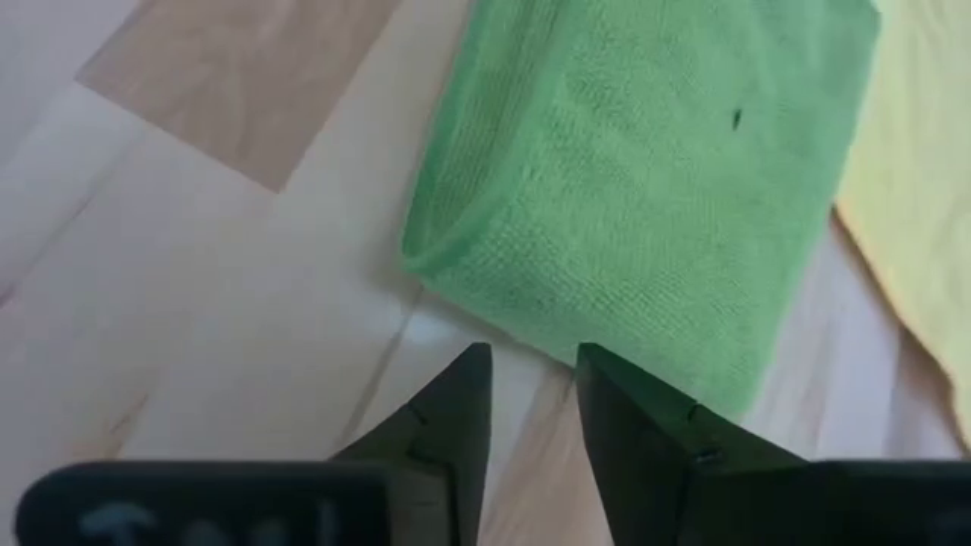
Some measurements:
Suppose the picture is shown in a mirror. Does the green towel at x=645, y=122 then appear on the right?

no

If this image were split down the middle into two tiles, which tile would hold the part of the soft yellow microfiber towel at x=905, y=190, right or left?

right

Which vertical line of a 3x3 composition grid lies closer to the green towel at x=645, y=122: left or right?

right

